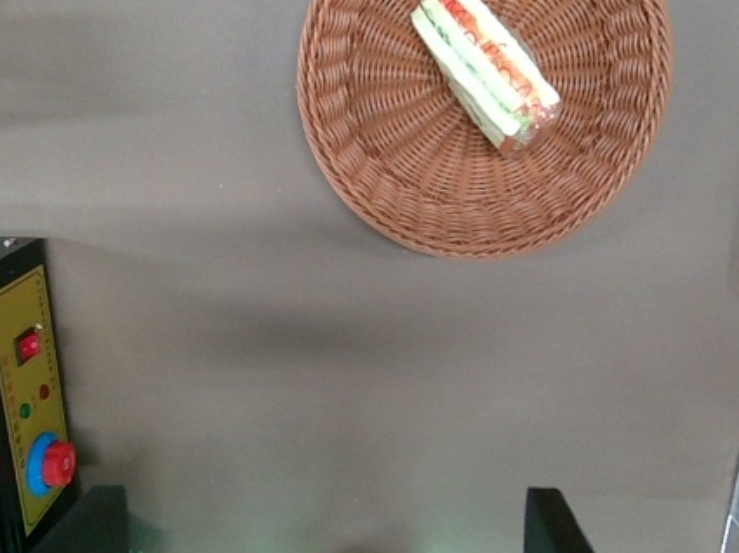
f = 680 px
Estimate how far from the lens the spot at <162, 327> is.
66.6 cm.
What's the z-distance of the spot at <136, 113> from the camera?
60.3 cm.
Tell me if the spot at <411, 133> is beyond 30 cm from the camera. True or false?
True.
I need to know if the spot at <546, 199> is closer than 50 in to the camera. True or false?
True.
